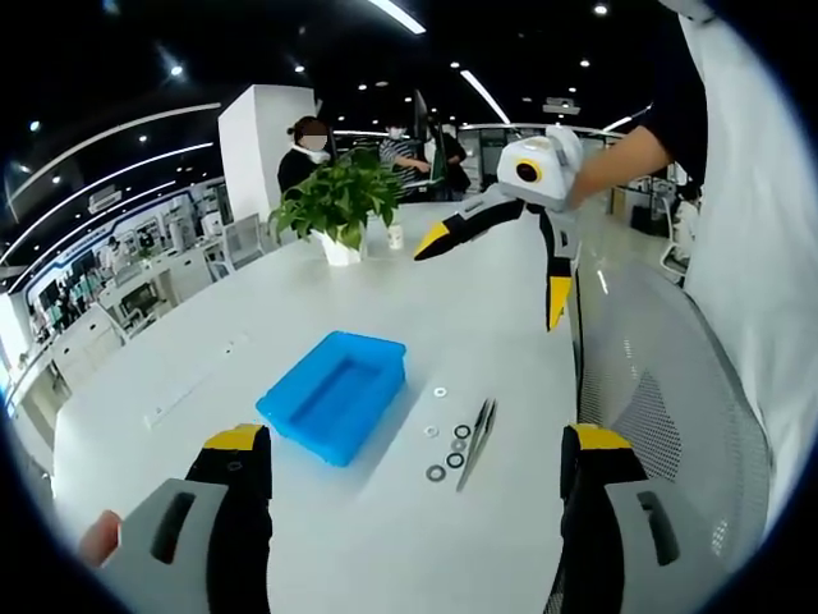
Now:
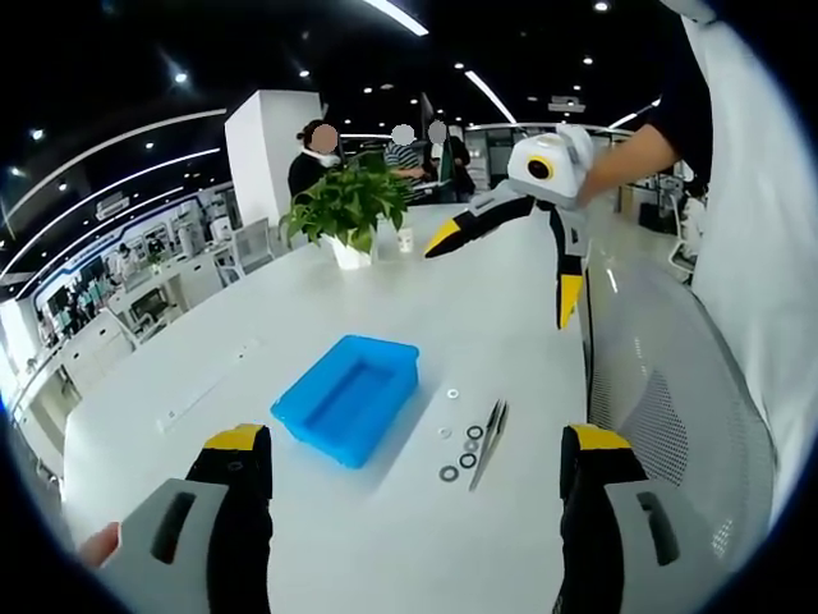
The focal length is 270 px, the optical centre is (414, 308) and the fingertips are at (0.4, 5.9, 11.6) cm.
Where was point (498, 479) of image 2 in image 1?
[486, 479]
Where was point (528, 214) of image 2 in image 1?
[518, 217]
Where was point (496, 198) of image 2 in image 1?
[485, 202]
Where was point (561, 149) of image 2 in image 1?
[550, 152]
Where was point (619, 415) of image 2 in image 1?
[609, 415]
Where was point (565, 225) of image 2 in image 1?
[554, 228]
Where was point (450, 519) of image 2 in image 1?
[437, 520]
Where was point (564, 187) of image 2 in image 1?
[553, 190]
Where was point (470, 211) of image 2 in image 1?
[460, 214]
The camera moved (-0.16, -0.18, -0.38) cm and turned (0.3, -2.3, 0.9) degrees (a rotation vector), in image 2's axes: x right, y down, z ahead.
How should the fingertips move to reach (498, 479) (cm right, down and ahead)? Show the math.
In image 1: (486, 479)
Lens distortion: too large to triangulate
Depth by eye: about 21.5 cm
Right of the camera: about 8.2 cm
Down from the camera: about 16.6 cm
Offset = (right, down, depth) - fingertips = (8.2, 16.6, 21.5) - (0.4, 5.9, 11.6) = (7.8, 10.7, 9.9) cm
Is that point where the fingertips would close? no
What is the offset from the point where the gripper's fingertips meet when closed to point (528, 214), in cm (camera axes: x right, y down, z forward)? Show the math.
In image 1: (518, 217)
Lens distortion: too large to triangulate
Depth by eye: about 26.4 cm
Right of the camera: about 12.5 cm
Down from the camera: about -10.3 cm
Offset = (right, down, depth) - fingertips = (12.5, -10.3, 26.4) - (0.4, 5.9, 11.6) = (12.1, -16.2, 14.8) cm
Is that point where the fingertips would close? no
